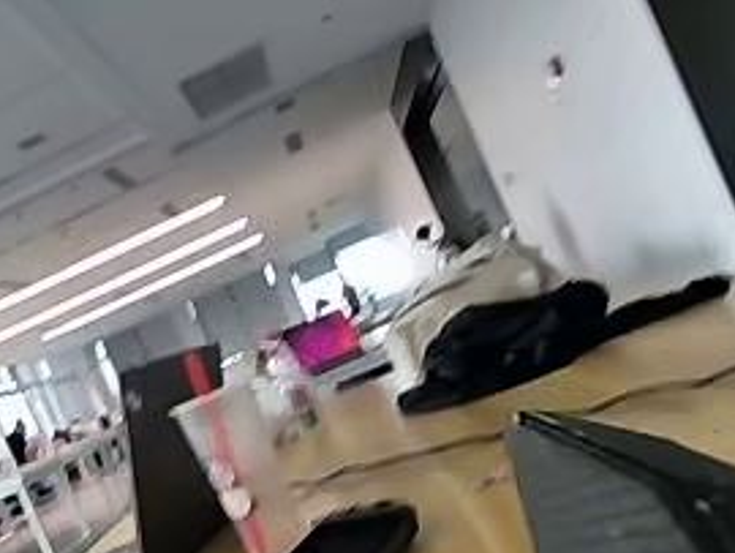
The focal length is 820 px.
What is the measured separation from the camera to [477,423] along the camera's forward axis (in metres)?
1.032

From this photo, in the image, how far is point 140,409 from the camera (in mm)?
750

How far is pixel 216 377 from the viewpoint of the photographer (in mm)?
780

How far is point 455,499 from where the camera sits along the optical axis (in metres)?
0.729

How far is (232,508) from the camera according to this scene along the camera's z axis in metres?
0.730
